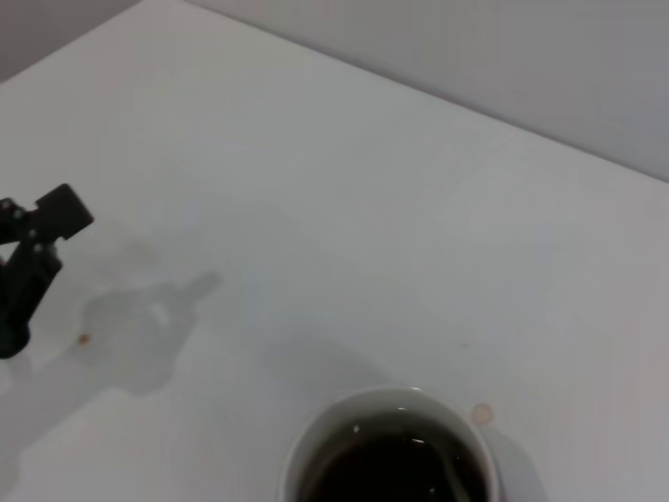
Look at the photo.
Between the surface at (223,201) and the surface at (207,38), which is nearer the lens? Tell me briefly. The surface at (223,201) is closer.
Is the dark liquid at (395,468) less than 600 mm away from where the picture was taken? yes
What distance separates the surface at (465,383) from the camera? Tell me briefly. Around 337 mm.
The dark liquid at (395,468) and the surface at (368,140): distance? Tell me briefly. Straight line: 261 mm.
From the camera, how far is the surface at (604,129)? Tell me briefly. Somewhere near 416 mm.
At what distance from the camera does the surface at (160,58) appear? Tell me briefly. I'd say 600 mm.
